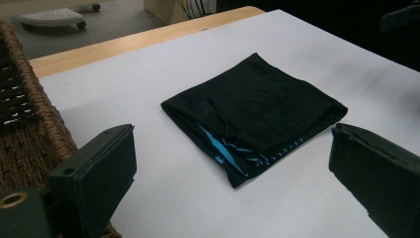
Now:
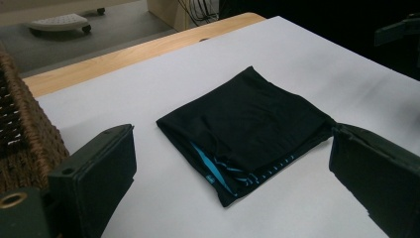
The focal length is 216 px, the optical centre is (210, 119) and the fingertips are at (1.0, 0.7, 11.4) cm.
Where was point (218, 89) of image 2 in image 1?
[224, 74]
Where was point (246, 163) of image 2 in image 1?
[256, 142]
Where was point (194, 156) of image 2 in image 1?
[202, 137]
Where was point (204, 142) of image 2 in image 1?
[212, 124]
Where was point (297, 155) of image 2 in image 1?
[306, 138]
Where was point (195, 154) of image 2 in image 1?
[203, 135]
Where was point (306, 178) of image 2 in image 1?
[316, 161]
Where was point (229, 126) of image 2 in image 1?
[236, 109]
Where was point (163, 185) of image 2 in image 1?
[171, 167]
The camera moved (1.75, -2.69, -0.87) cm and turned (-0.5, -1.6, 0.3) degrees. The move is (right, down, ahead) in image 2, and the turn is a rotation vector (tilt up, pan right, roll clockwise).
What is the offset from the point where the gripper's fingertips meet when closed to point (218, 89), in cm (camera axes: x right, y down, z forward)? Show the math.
Same point in image 1: (224, 74)
Lens distortion: small
With the camera's turn undone = (224, 74) rotated by (0.5, 1.6, -0.3) degrees = (230, 72)
Parallax in y = 72 - 89 = -17 px
Pixels from centre = 72 - 119 = -47 px
Depth = (focal length · move down - pixels from centre · move ahead) / parallax = (216 · (-2.69) - (-47) · (-0.87)) / (-17) = (-581.04 - 40.89) / (-17) = -621.93 / (-17) = 36.6 cm
Right of the camera = (x - centre x) · depth / focal length = (218 - 210) · 36.6 / 216 = 1.4 cm
Down from the camera = (y - centre y) · depth / focal length = (89 - 119) · 36.6 / 216 = -5.1 cm
Offset = (right, down, depth) - fingertips = (1.4, -5.1, 36.6) - (1.0, 0.7, 11.4) = (0.4, -5.8, 25.2) cm
Would closing now pinch that exact spot? no
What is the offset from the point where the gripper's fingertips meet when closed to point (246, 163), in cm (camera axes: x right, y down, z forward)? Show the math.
Same point in image 1: (256, 142)
Lens distortion: small
With the camera's turn undone = (256, 142) rotated by (0.5, 1.6, -0.3) degrees = (262, 140)
Parallax in y = 140 - 163 = -23 px
Pixels from centre = 140 - 119 = 21 px
Depth = (focal length · move down - pixels from centre · move ahead) / parallax = (216 · (-2.69) - 21 · (-0.87)) / (-23) = (-581.04 - (-18.27)) / (-23) = -562.77 / (-23) = 24.5 cm
Right of the camera = (x - centre x) · depth / focal length = (246 - 210) · 24.5 / 216 = 4.1 cm
Down from the camera = (y - centre y) · depth / focal length = (163 - 119) · 24.5 / 216 = 5.0 cm
Offset = (right, down, depth) - fingertips = (4.1, 5.0, 24.5) - (1.0, 0.7, 11.4) = (3.1, 4.3, 13.1) cm
Would closing now pinch that exact spot? no
